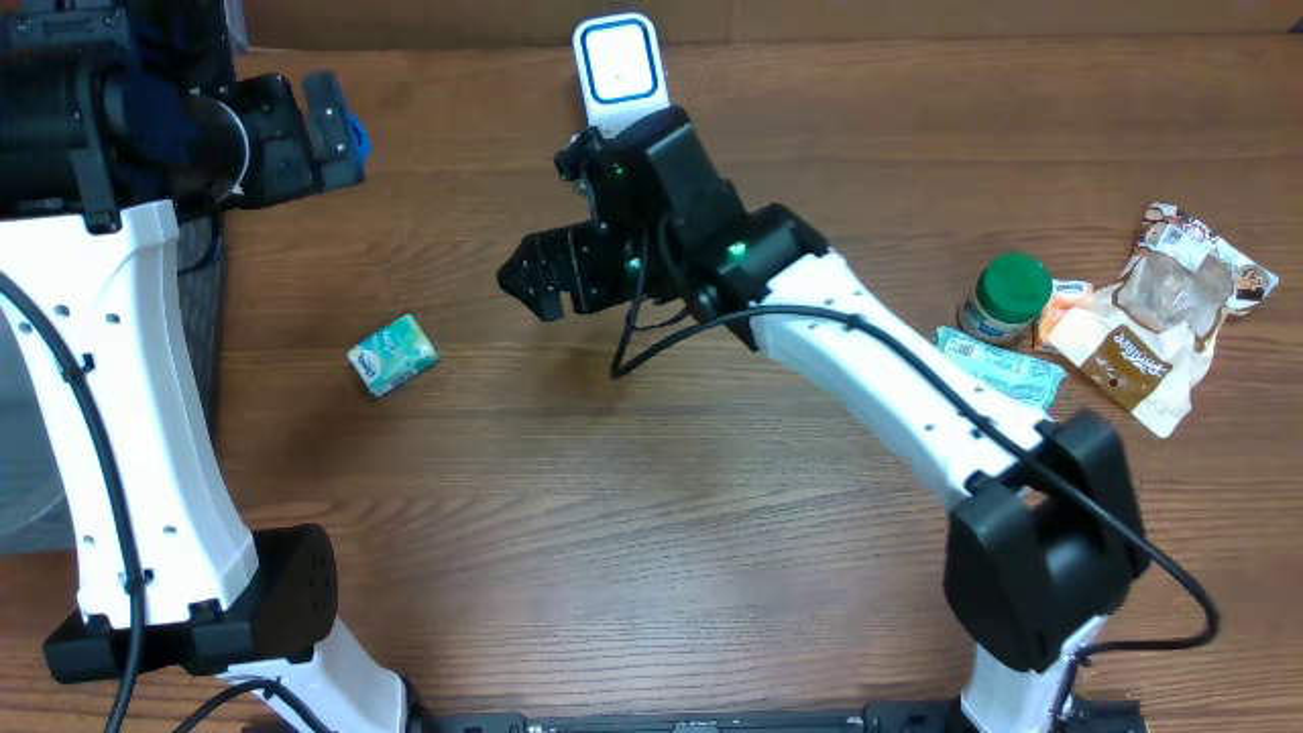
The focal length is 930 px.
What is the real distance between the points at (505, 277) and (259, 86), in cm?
27.4
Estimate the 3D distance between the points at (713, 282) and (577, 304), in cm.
15.5
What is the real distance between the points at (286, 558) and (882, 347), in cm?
32.9
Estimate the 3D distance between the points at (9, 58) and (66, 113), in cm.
3.1
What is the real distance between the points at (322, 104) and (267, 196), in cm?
6.5
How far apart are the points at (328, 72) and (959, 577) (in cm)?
45.3
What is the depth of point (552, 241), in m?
0.702
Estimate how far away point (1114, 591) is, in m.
0.489
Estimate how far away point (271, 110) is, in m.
0.518
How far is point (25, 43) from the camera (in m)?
0.351
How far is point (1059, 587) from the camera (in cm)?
47.7
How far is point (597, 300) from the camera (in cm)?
70.7
